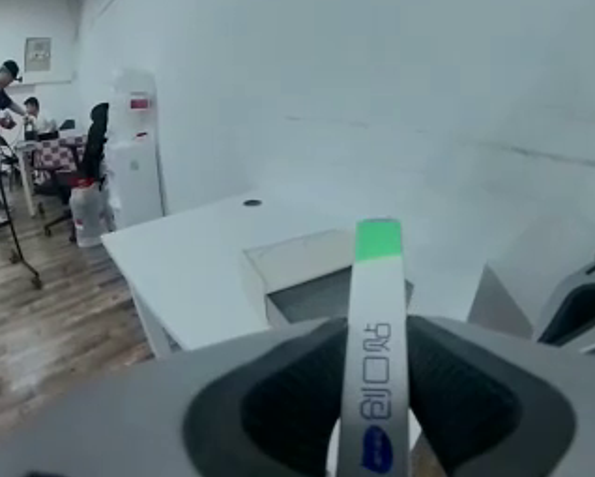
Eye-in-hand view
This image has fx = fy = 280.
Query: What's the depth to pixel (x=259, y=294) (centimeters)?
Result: 50.3 centimeters
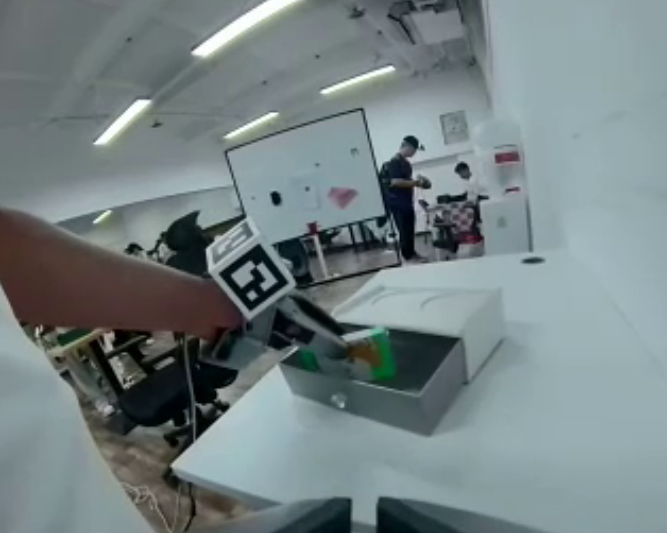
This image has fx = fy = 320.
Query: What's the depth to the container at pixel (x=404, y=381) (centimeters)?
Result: 39.8 centimeters
